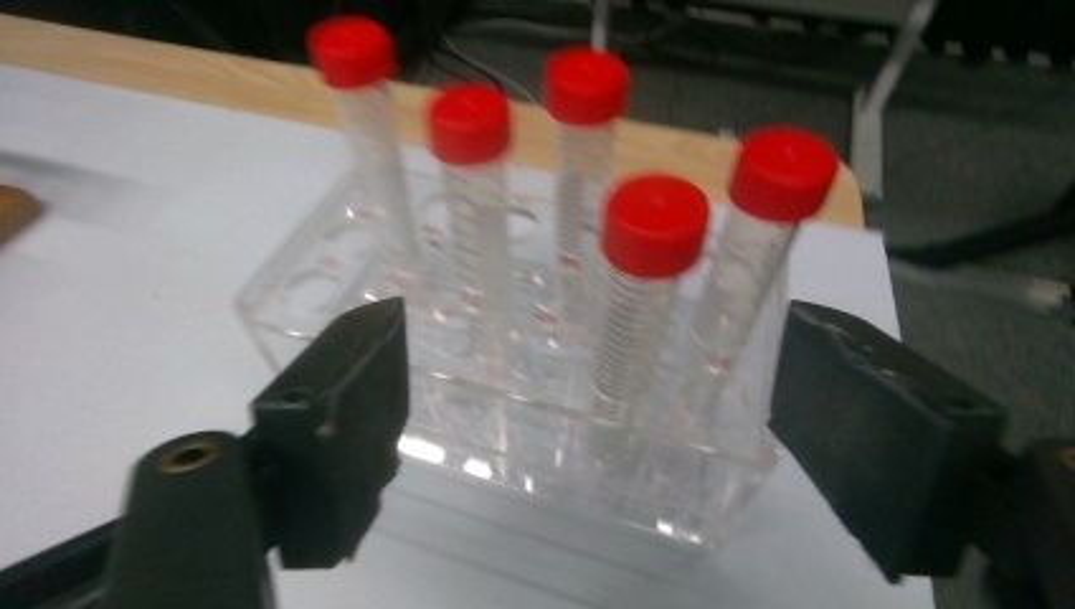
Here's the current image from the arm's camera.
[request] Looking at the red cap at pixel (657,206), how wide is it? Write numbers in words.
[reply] Two centimetres
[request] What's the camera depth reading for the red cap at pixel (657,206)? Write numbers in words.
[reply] Ten centimetres
